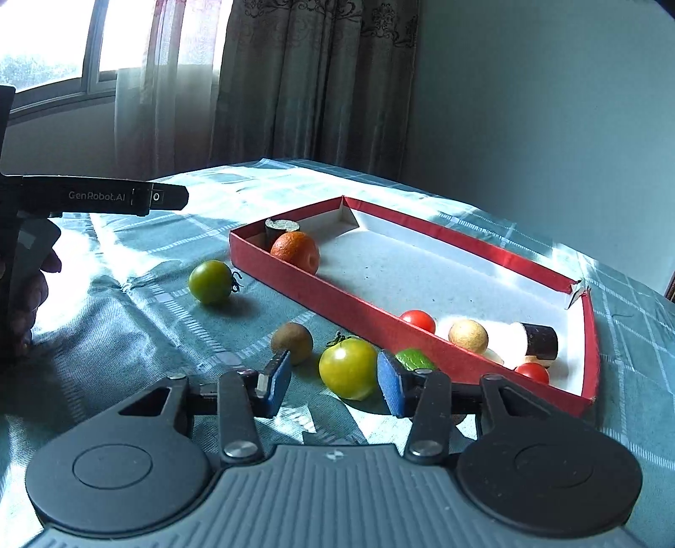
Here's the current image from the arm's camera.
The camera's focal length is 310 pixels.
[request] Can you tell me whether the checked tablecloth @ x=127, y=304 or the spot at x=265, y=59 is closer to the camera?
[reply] The checked tablecloth @ x=127, y=304.
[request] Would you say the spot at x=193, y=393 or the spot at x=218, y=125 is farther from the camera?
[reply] The spot at x=218, y=125.
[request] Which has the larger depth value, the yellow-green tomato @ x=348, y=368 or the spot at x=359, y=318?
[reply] The spot at x=359, y=318.
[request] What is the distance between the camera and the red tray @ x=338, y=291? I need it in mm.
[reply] About 213 millimeters.
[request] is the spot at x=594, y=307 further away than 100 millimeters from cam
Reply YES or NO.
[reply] YES.
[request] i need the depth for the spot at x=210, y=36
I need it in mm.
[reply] About 717 millimeters.
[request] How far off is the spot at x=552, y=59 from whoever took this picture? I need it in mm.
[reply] About 695 millimeters.
